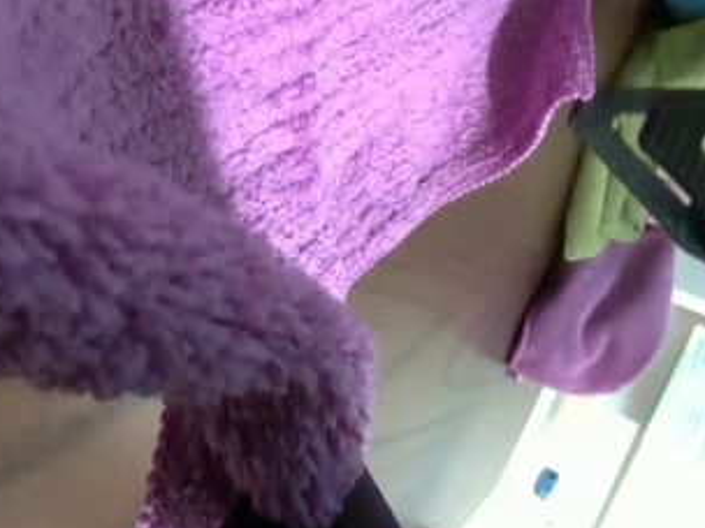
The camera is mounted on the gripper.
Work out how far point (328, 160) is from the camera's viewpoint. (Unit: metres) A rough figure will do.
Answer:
Approx. 0.17 metres
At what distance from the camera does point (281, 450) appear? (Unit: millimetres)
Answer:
Approx. 82 millimetres
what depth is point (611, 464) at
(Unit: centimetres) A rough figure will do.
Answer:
Approx. 347 centimetres
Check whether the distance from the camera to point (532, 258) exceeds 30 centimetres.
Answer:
Yes
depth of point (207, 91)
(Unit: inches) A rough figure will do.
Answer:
Approx. 5 inches
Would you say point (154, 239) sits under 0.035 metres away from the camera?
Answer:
No
